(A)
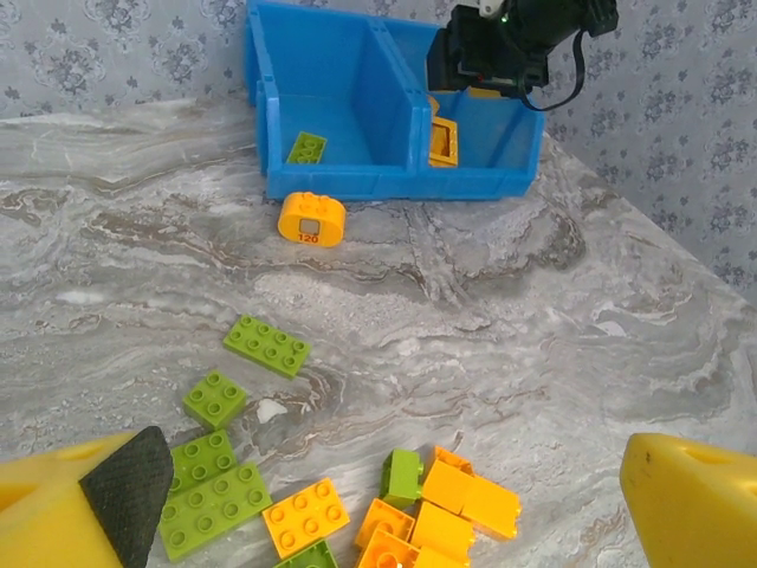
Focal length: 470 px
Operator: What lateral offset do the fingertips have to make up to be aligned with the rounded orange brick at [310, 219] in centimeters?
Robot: Left 7.5 cm
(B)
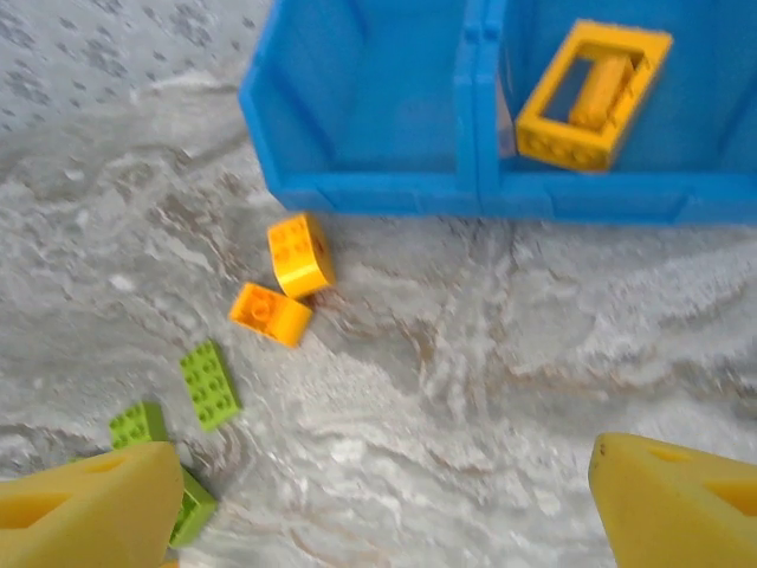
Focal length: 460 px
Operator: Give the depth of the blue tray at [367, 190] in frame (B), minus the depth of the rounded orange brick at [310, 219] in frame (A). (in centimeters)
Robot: -13.5 cm
